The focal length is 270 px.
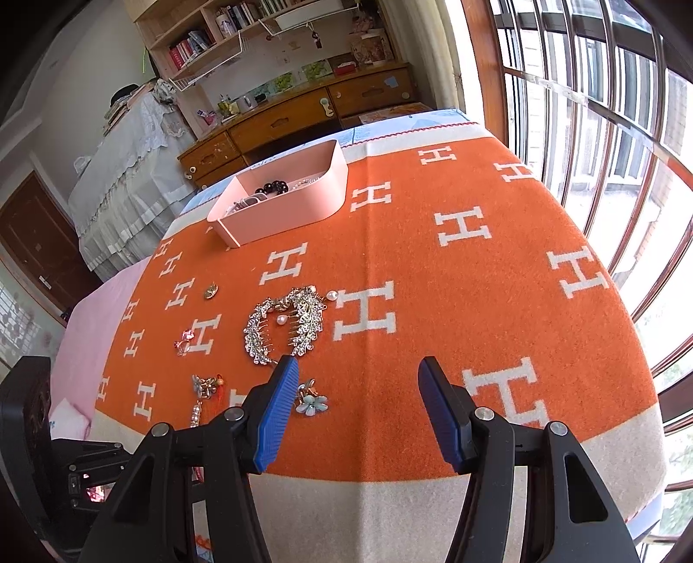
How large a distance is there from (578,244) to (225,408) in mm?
395

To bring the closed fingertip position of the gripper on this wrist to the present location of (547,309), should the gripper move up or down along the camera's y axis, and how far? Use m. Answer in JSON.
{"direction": "up", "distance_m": 0.024}

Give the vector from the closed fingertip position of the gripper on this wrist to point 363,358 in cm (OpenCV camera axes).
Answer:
(0.3, 1.5, 8.5)

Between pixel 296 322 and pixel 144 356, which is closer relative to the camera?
pixel 296 322

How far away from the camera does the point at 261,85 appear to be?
1466 mm

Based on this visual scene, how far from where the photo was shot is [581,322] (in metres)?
0.164

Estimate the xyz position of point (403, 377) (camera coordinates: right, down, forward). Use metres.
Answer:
(0.034, 0.063, 0.195)

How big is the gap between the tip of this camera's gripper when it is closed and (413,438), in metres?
0.082

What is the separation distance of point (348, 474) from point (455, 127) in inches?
22.36

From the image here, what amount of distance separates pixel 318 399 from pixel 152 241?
6.885 ft

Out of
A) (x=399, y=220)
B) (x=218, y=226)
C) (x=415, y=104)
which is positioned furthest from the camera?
(x=415, y=104)

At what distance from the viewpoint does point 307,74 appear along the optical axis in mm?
1459

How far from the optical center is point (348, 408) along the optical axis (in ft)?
0.631

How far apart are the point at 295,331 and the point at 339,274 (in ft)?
0.248

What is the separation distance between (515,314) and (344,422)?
161 mm

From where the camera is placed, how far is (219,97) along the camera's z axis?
144.9 cm

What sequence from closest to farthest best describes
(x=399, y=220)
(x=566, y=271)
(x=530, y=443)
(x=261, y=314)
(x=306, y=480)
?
(x=530, y=443) < (x=306, y=480) < (x=566, y=271) < (x=261, y=314) < (x=399, y=220)

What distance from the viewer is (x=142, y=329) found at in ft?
1.174

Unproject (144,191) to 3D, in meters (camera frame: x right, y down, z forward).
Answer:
(-1.425, -0.691, 1.250)

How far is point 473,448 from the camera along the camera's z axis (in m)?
0.065

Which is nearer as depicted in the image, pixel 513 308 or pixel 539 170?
pixel 513 308

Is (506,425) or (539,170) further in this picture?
(539,170)

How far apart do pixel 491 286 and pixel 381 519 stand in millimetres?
205

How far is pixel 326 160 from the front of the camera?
42.9cm

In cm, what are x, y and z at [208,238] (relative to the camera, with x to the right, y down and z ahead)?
(-28.7, -10.9, 44.4)

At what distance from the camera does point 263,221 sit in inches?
13.62

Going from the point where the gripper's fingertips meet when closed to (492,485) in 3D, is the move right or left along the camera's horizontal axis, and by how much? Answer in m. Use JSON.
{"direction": "right", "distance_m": 0.032}
